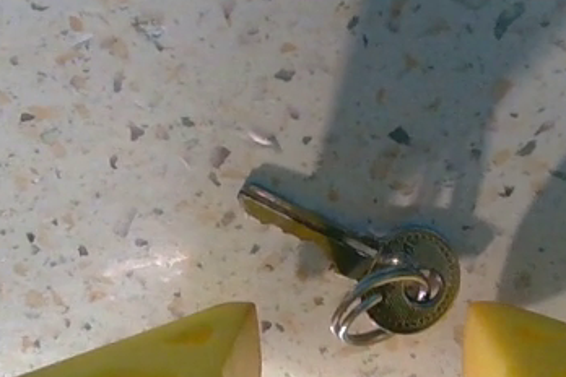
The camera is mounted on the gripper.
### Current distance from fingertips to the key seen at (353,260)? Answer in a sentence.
Right now, the key seen at (353,260) is 11mm from the gripper tips.

